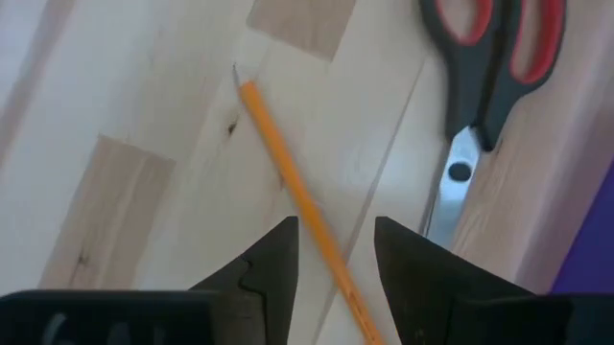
Reading this photo right to left, which comes first, the nearby red-and-black scissors at [484, 71] or the thin orange pencil at [302, 207]? -> the nearby red-and-black scissors
If a person looks straight into the lens, is the thin orange pencil at [302, 207] on their left side relative to the nearby red-and-black scissors at [484, 71]? -> no
